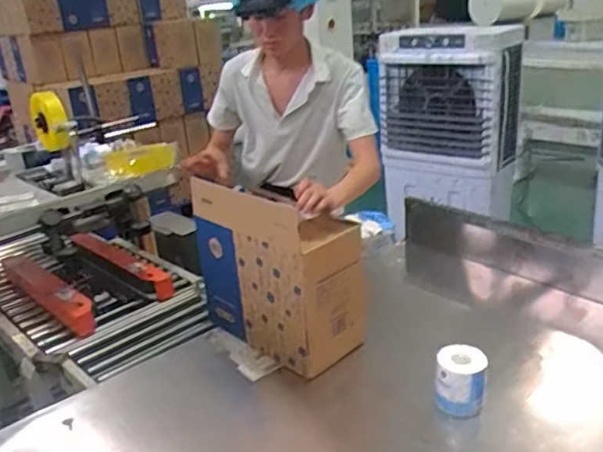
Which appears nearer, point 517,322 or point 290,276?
point 290,276

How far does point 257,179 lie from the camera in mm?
1737

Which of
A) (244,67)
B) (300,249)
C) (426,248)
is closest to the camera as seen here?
(300,249)

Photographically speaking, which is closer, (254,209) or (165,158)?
(254,209)

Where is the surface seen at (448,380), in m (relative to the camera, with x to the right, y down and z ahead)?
(0.307, 0.321, 1.202)

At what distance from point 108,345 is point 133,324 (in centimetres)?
11.8

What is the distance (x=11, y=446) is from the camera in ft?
4.28

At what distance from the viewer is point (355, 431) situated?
1.31m

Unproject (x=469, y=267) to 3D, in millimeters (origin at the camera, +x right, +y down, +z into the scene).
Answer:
(604, 149, 2074)

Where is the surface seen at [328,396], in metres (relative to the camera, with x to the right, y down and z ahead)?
(0.063, 0.402, 1.362)

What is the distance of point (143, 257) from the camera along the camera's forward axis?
8.336ft

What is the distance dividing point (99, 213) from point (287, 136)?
0.74 m

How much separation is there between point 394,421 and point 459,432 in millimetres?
143

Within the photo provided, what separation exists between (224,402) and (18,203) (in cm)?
100.0

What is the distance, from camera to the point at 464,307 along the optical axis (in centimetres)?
210.0

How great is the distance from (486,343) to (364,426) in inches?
36.13

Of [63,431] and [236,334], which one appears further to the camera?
[236,334]

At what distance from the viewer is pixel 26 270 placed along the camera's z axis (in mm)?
2172

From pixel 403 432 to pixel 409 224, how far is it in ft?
2.81

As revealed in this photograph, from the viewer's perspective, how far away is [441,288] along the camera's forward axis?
2.09 meters

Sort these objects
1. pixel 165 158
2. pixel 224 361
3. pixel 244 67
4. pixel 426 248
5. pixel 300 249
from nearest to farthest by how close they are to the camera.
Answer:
1. pixel 300 249
2. pixel 224 361
3. pixel 244 67
4. pixel 426 248
5. pixel 165 158

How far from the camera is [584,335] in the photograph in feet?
5.41

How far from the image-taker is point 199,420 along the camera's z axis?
1.33m
